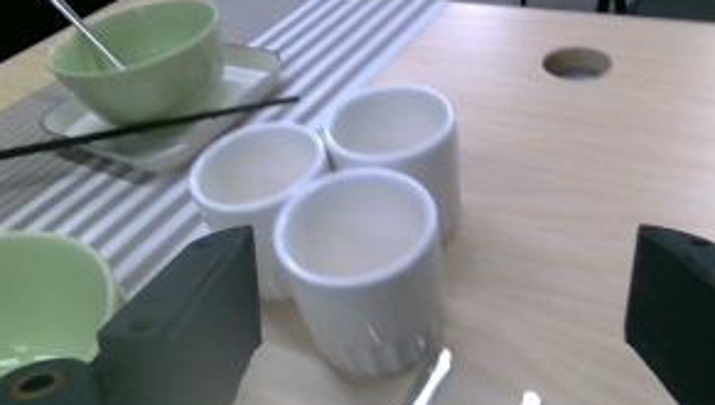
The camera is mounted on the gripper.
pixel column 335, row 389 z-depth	23.2 cm
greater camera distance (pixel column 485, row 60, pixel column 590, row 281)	pixel column 485, row 60
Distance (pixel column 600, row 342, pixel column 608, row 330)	0.7 cm
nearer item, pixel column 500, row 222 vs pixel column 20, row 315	pixel column 20, row 315
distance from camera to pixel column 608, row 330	22.5 cm
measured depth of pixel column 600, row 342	22.2 cm
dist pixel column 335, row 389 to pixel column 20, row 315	13.3 cm
